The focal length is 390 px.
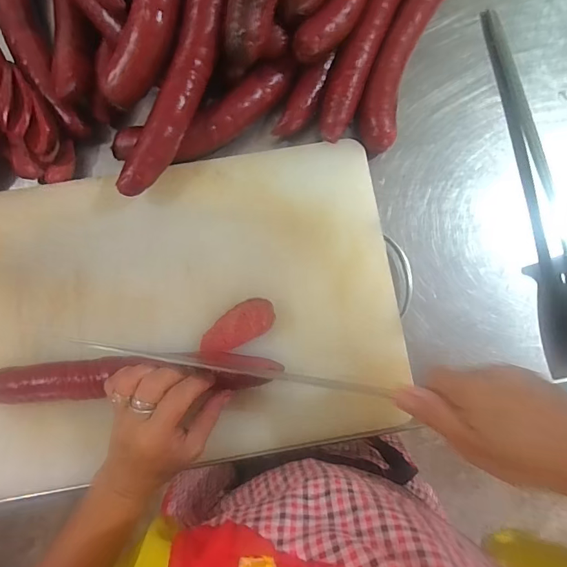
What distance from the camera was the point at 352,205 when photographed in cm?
40.2

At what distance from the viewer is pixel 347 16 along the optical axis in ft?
1.27

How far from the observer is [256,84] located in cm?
41.2

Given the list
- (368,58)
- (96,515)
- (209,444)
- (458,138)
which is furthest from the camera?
(458,138)

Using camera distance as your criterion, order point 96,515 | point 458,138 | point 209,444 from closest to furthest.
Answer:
point 96,515
point 209,444
point 458,138

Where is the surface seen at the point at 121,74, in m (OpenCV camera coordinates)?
(-0.155, -0.199, 0.364)

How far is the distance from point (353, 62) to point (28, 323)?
16.63 inches

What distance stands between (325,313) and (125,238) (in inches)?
8.57

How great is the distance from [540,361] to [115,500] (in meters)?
0.43

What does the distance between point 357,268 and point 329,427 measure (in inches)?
6.21

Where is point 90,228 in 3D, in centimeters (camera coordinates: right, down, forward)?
(-20.0, -5.7, 39.7)

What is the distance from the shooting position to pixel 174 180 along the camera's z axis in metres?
0.41

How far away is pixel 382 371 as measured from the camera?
1.235ft

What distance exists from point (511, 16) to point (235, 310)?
47.8 centimetres

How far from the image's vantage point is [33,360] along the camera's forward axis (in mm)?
373

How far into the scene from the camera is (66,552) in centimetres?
29.6

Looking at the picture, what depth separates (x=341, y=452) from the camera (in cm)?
40.9

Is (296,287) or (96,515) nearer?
(96,515)

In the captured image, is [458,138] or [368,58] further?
[458,138]

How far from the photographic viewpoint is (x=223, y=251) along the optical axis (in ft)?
1.30

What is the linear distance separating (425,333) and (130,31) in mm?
414

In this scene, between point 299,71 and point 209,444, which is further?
point 299,71

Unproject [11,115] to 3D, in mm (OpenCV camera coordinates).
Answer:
(-272, -168, 379)
